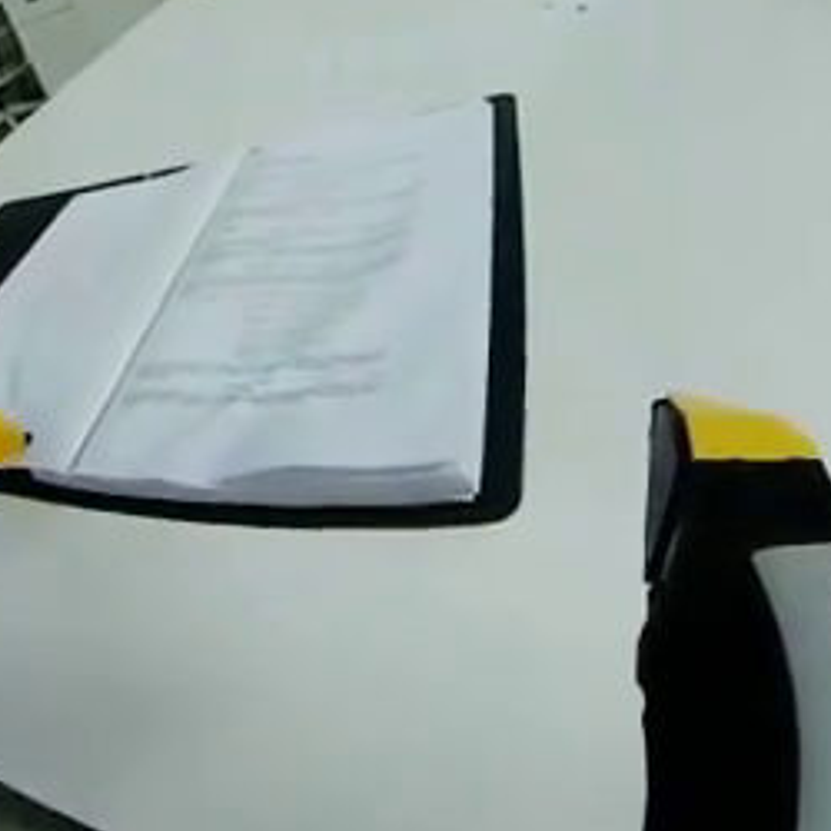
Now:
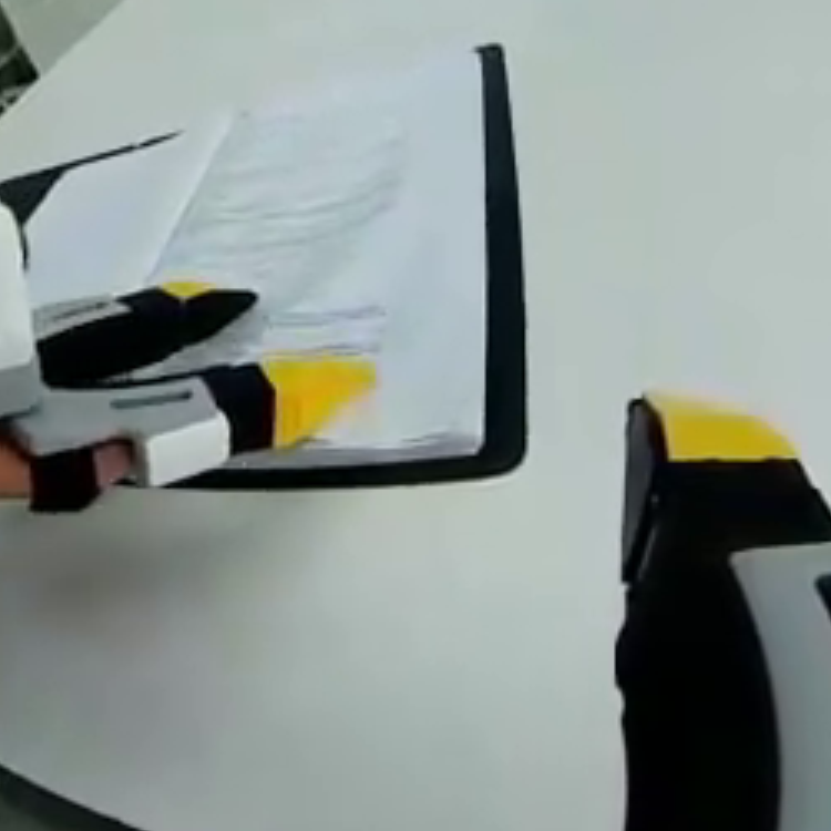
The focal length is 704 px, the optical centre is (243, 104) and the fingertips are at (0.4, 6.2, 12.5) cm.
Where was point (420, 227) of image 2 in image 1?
[426, 275]
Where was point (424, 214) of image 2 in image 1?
[430, 262]
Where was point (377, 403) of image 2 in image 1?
[377, 445]
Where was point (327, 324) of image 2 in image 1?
[330, 366]
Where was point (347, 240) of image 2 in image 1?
[353, 288]
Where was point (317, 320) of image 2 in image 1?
[320, 363]
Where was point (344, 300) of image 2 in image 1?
[347, 345]
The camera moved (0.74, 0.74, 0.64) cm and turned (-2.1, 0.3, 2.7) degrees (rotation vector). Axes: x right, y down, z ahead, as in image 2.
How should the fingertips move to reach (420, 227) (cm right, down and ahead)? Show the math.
In image 1: (426, 275)
Lens distortion: too large to triangulate
Depth by eye ≈ 32.2 cm
Right of the camera ≈ 8.4 cm
Down from the camera ≈ 5.8 cm
From the fingertips = (right, down, depth) − fingertips = (8.4, 5.8, 32.2) − (0.4, 6.2, 12.5) = (8.0, -0.4, 19.7) cm
Between the fingers? no
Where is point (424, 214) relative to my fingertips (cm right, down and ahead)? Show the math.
In image 1: (430, 262)
Lens distortion: too large to triangulate
Depth by eye ≈ 33.1 cm
Right of the camera ≈ 8.8 cm
Down from the camera ≈ 5.3 cm
From the fingertips = (right, down, depth) − fingertips = (8.8, 5.3, 33.1) − (0.4, 6.2, 12.5) = (8.4, -0.9, 20.6) cm
Between the fingers? no
